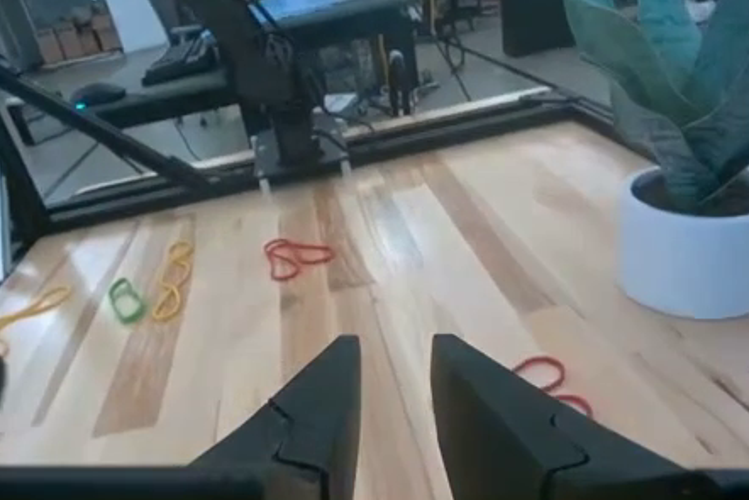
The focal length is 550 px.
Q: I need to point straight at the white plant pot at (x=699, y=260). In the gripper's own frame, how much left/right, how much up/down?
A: right by 212 millimeters, then down by 64 millimeters
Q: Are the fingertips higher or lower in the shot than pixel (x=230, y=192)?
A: lower
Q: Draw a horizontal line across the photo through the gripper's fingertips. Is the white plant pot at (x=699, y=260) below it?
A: no
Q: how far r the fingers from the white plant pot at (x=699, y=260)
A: about 317 millimeters
